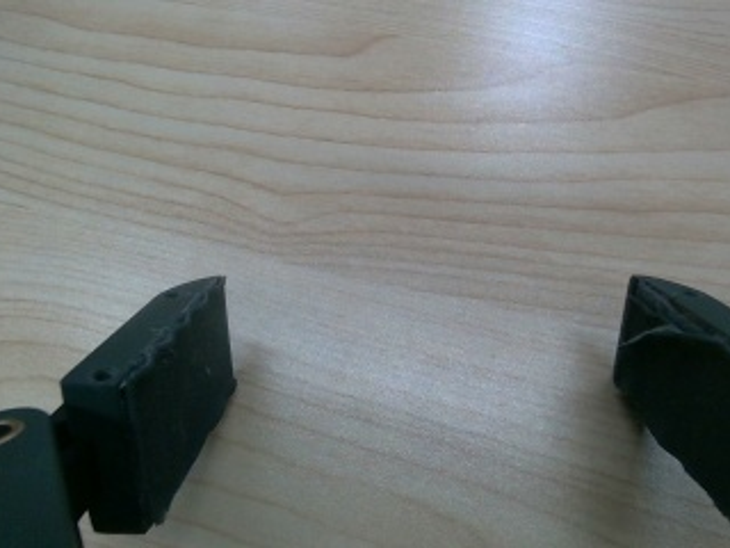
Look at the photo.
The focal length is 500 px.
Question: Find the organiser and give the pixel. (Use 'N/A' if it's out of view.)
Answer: N/A

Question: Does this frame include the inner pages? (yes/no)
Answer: no

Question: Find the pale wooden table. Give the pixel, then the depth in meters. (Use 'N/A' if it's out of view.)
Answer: (377,147), 0.14 metres

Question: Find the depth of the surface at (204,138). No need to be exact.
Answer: I'd say 0.14 metres.

